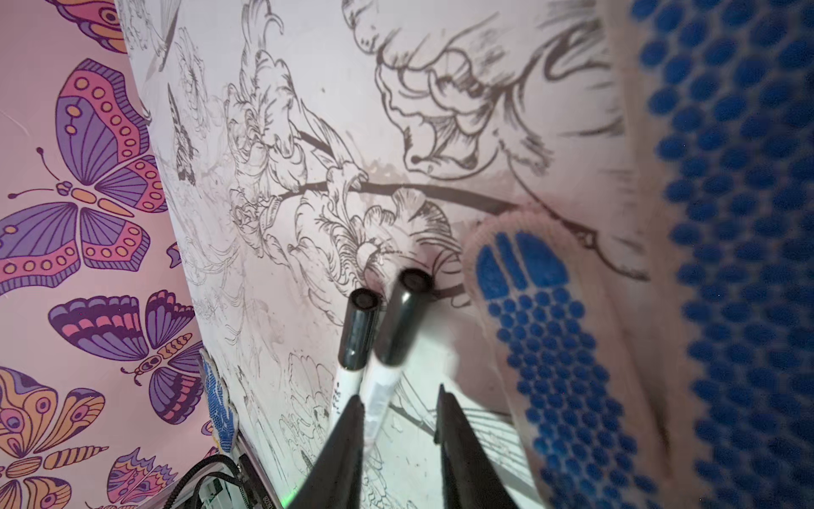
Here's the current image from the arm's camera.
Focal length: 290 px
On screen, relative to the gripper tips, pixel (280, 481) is lower.
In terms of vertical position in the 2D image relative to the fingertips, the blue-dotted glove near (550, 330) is further up.
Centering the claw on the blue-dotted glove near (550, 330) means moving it 37 mm to the right and 40 mm up.
